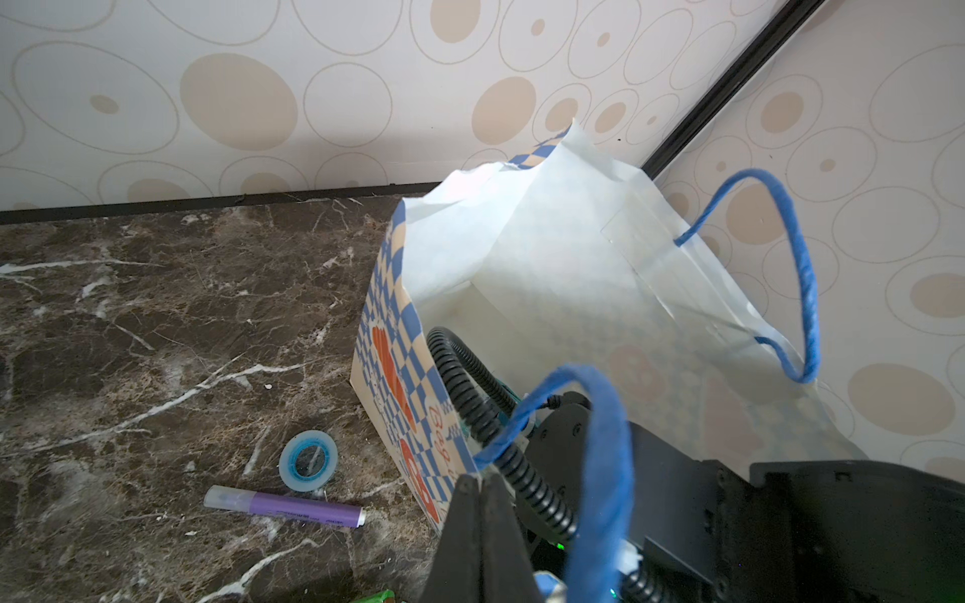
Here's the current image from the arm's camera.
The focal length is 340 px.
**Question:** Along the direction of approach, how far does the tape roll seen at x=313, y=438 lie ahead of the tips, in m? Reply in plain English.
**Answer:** The remaining forward travel before the fingers are even with the tape roll seen at x=313, y=438 is 0.168 m.

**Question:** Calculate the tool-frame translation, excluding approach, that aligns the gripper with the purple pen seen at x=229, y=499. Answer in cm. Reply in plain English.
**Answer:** The in-plane displacement from the gripper axis to the purple pen seen at x=229, y=499 amounts to 21.4 cm left and 18.5 cm down.

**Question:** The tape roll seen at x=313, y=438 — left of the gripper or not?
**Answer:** Yep

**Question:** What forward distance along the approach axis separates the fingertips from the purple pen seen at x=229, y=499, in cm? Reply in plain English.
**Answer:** Only counting the approach direction, the purple pen seen at x=229, y=499 is forward of the fingertip plane by 12.4 cm.

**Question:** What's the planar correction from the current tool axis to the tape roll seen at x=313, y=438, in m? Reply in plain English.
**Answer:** The in-plane displacement from the gripper axis to the tape roll seen at x=313, y=438 amounts to 0.157 m left and 0.165 m down.

